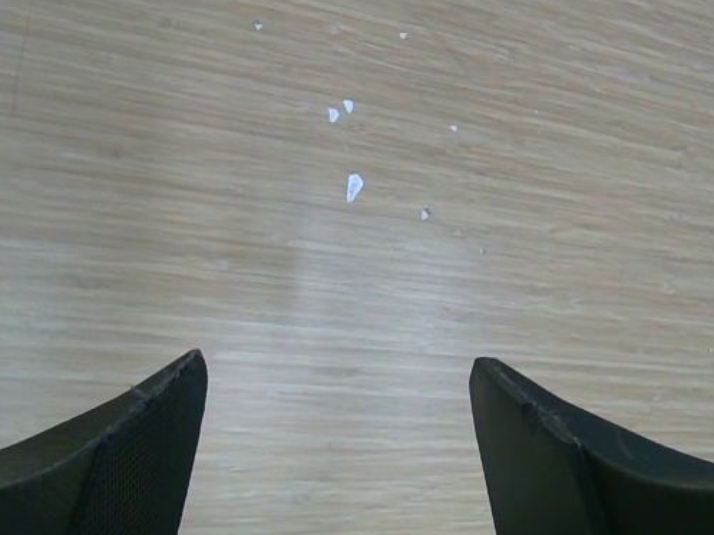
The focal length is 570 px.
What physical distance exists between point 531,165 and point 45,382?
0.31 metres

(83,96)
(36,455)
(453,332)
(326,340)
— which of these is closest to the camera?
(36,455)

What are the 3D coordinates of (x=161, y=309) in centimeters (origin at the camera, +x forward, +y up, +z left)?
(30.4, -2.3, 10.6)

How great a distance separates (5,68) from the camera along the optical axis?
0.897ft

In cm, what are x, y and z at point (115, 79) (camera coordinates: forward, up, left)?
(28.7, 9.5, 12.2)

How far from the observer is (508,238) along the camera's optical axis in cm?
35.7

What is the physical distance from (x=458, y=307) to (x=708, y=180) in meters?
0.21

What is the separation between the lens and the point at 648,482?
0.209 feet

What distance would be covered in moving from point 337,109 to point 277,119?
0.04 m

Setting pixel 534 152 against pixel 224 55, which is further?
pixel 534 152

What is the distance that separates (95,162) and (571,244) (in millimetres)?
289

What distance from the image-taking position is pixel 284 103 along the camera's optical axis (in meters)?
0.31

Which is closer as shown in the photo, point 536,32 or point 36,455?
point 36,455

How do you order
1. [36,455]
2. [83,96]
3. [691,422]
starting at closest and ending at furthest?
[36,455] → [83,96] → [691,422]

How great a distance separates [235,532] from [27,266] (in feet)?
0.62

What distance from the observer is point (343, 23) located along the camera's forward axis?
31.6cm

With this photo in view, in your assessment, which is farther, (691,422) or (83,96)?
(691,422)

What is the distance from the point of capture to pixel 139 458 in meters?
0.10

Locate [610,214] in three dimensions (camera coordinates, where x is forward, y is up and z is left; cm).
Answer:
(37.7, 3.5, -16.9)

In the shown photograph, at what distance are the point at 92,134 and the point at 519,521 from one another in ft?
0.89

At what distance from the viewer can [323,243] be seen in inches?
12.79

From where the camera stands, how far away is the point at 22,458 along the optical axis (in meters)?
0.08

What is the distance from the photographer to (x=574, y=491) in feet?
0.27
